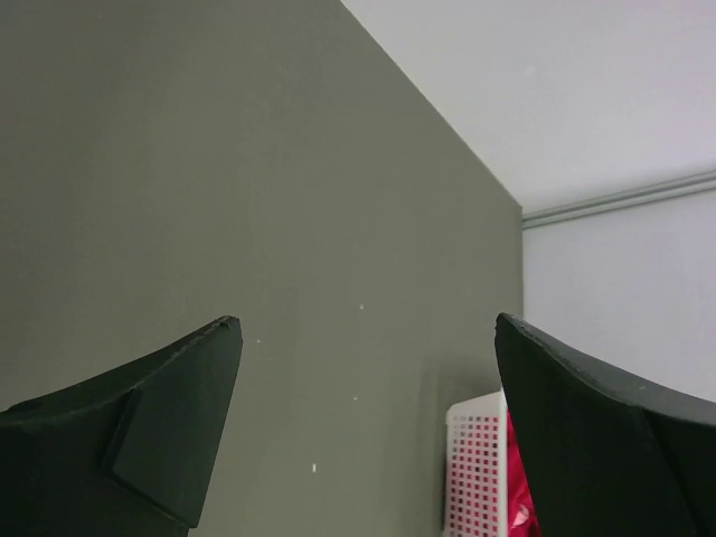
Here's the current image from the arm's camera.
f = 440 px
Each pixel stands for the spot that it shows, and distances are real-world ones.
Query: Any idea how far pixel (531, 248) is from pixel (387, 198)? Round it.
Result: 0.58 m
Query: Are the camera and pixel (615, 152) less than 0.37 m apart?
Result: no
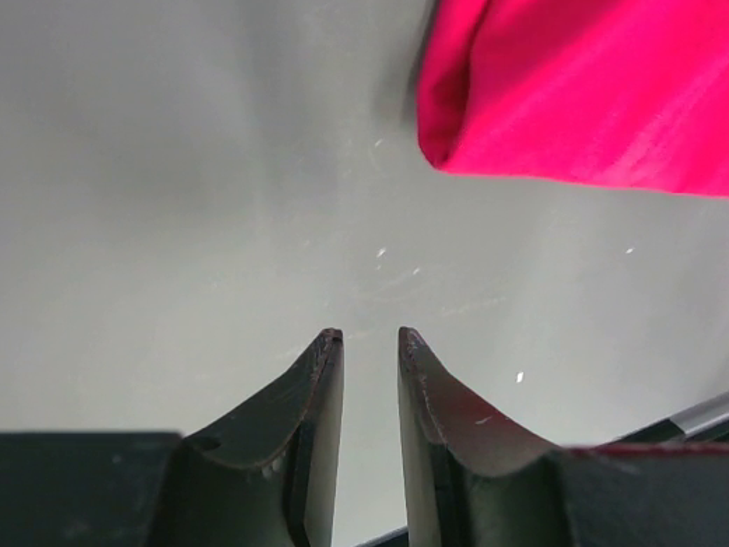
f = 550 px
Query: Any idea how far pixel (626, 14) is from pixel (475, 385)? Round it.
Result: 0.19 m
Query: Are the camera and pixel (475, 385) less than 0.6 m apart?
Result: yes
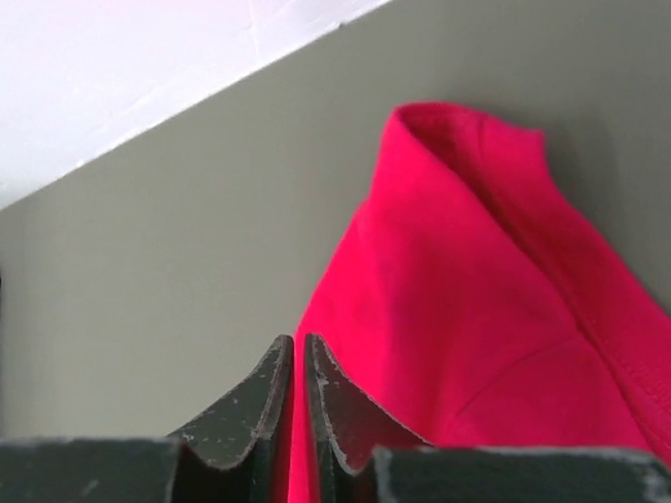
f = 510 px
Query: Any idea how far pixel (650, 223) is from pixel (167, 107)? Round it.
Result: 0.22 m
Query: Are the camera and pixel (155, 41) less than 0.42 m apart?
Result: yes
